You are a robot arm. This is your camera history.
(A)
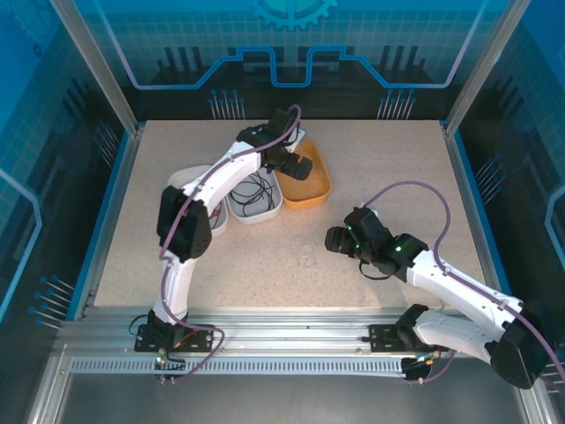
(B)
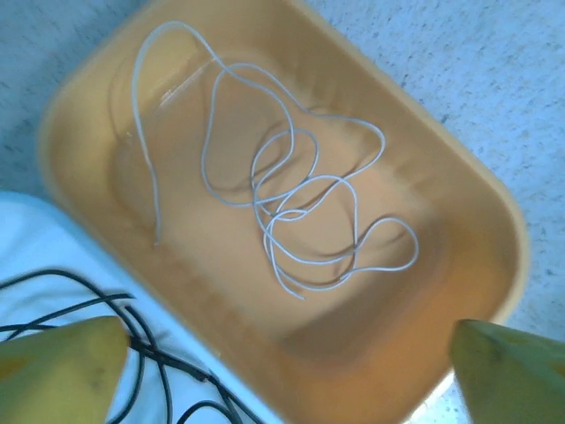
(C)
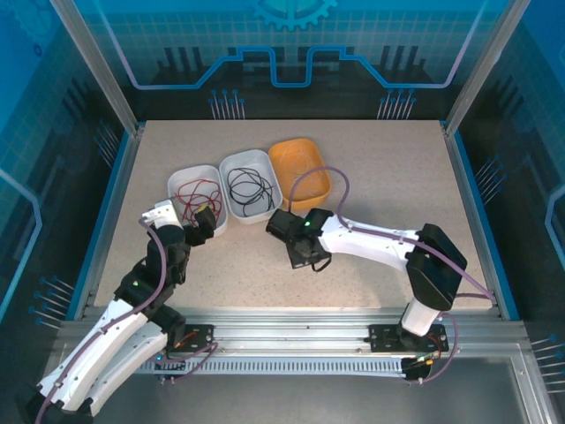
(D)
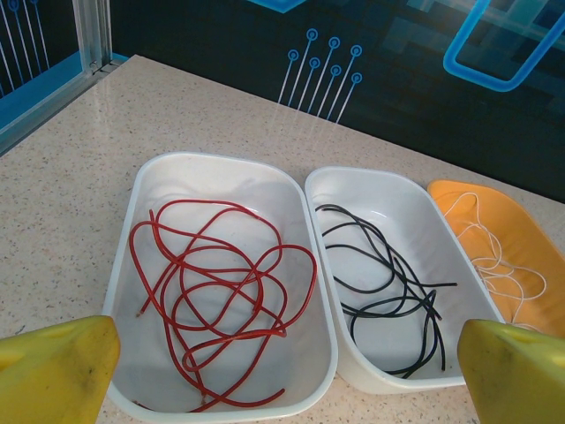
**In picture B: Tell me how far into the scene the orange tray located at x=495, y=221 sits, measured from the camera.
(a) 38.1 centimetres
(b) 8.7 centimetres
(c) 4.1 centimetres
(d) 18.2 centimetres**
(d) 18.2 centimetres

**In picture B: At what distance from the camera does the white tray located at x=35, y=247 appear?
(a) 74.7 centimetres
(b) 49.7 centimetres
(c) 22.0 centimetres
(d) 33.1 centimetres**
(c) 22.0 centimetres

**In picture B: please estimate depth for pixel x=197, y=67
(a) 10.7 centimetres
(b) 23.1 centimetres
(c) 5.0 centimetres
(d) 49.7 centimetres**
(b) 23.1 centimetres

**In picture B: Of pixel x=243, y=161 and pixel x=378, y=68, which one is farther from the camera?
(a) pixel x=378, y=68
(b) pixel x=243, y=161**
(b) pixel x=243, y=161

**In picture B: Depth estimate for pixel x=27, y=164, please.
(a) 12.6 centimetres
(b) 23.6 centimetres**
(b) 23.6 centimetres

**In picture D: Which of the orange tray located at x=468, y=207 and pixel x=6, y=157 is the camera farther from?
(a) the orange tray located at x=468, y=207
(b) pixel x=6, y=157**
(a) the orange tray located at x=468, y=207

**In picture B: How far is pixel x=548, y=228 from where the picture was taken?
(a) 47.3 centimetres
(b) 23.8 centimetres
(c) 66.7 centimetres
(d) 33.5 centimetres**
(b) 23.8 centimetres

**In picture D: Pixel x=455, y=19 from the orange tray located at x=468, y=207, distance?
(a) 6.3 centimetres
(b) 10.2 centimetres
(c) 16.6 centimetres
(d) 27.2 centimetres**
(d) 27.2 centimetres

